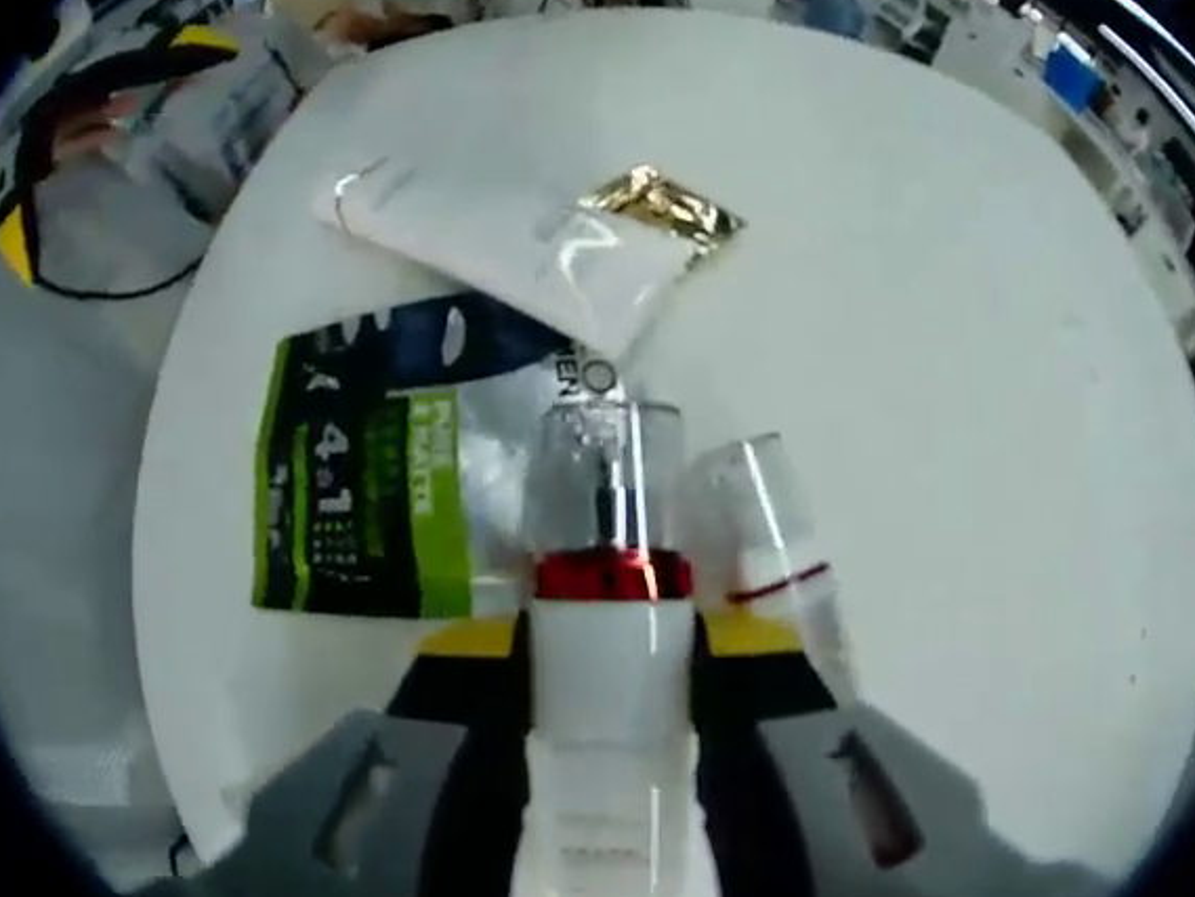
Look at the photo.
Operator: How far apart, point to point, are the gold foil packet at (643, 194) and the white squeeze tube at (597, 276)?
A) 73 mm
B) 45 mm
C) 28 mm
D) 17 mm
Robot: A) 73 mm
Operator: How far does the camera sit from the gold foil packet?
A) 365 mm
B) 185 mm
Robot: B) 185 mm
